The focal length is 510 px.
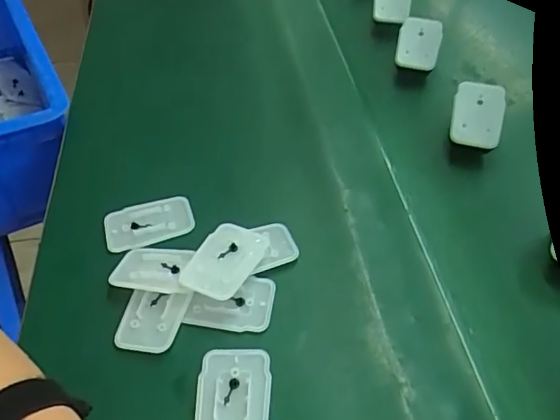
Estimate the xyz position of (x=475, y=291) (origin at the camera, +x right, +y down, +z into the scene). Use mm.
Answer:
(142, 59, 366)

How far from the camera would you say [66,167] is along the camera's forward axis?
111.0 cm

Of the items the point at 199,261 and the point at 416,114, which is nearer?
the point at 199,261

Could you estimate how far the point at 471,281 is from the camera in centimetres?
37.2

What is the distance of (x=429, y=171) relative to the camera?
17.65 inches

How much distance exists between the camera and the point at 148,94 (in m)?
0.908

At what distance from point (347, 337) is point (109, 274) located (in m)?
0.178

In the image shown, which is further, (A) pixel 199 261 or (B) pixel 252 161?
(B) pixel 252 161

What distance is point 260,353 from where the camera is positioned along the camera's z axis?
13.02 inches

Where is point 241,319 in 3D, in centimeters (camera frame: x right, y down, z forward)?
(-2.7, 7.5, 34.9)

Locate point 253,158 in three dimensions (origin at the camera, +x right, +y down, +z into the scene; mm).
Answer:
(-59, -115, 1132)

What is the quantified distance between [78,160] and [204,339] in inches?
34.44

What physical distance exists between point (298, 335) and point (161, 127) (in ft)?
2.488

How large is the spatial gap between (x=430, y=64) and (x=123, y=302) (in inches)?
14.34

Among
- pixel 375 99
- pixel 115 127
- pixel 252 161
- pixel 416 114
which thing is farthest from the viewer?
pixel 252 161

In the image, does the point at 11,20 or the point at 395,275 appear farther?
the point at 11,20

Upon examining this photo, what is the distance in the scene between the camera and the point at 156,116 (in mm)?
972

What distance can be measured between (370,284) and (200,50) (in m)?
0.555

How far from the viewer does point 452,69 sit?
51.1 centimetres

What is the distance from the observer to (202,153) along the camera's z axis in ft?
3.619

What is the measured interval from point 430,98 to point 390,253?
20.0cm

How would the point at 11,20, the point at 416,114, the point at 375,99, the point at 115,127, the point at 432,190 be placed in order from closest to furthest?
the point at 432,190, the point at 416,114, the point at 375,99, the point at 11,20, the point at 115,127

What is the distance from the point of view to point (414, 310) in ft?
1.135
